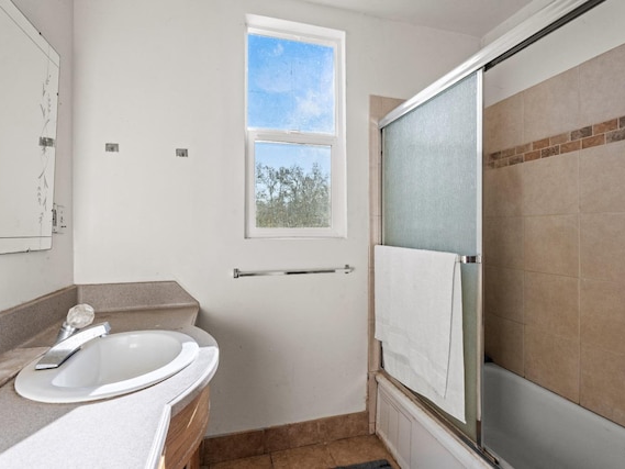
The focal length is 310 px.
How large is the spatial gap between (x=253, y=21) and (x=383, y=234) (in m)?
1.36

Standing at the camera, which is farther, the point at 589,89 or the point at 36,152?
the point at 589,89

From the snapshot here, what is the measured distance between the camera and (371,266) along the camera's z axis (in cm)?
181

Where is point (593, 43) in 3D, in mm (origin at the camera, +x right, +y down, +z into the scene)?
(1256, -854, 1385)

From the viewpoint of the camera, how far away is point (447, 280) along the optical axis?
1191 millimetres

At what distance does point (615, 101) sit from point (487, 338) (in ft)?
4.49

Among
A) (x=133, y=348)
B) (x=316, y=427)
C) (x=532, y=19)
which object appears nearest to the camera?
(x=532, y=19)

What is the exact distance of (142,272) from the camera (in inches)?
58.9

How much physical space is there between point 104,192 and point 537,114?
87.0 inches

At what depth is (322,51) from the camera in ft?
5.98

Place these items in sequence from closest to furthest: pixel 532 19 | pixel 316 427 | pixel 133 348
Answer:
pixel 532 19, pixel 133 348, pixel 316 427

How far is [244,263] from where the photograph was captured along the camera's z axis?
162cm

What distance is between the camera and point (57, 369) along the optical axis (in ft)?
2.64

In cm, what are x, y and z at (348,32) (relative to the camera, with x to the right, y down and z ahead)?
(21, -115, 177)

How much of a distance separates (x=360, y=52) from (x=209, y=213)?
1.26 meters

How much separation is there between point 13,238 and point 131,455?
2.99 feet

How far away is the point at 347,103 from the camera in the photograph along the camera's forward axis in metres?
1.77

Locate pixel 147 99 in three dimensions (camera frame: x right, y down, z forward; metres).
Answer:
(-0.79, -0.65, 1.49)

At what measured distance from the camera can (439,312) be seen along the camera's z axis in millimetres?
1231

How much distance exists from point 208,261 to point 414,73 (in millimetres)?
1638

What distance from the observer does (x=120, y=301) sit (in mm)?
1452

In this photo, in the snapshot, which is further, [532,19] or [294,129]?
[294,129]
